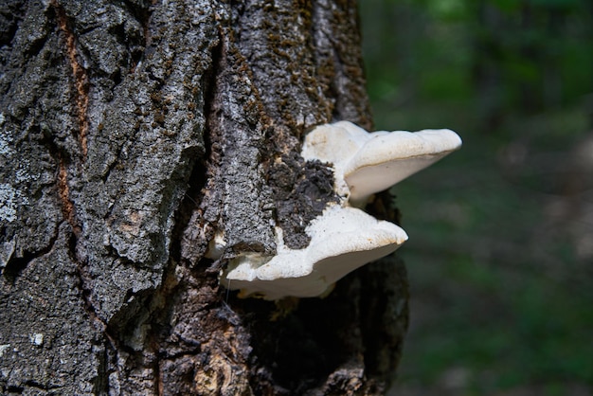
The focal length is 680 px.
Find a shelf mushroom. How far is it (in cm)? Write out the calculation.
Pixel: (342, 220)
Opposite edges: (262, 296), (442, 129)
Apparent size = √((442 − 262)² + (296 − 129)²) = 246 px
True size ≈ 15.0 cm
Distance from the camera = focal length × true size ÷ apparent size = 680 × 15.0 ÷ 246 = 41.5 cm
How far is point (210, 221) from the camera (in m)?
0.41
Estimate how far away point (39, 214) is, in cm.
39.4
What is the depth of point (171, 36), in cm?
40.1
